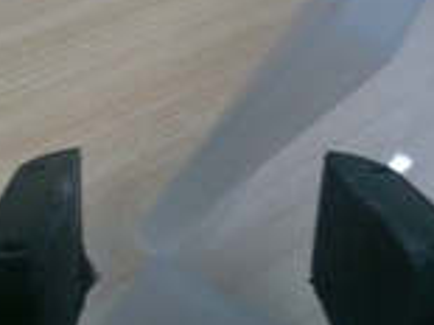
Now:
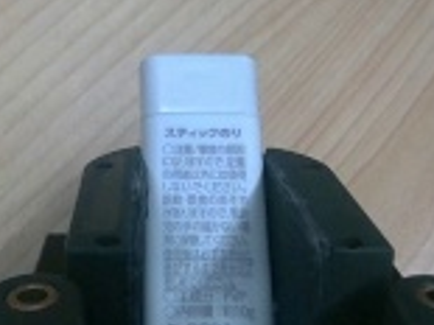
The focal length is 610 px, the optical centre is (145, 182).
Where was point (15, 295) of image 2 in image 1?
on the gripper
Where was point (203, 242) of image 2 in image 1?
out of view
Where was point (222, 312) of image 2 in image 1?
out of view
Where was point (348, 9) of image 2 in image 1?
out of view
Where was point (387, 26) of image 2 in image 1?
out of view
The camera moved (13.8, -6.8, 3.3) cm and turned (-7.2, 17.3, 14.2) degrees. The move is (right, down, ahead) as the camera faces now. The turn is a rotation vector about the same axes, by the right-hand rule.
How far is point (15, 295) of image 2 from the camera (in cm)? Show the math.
Match in image 1: it moves with the camera, so can't triangulate
Estimated depth ≈ 7.3 cm
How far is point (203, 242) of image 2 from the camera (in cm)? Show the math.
Match in image 1: out of view, so can't triangulate
Estimated depth ≈ 8.6 cm
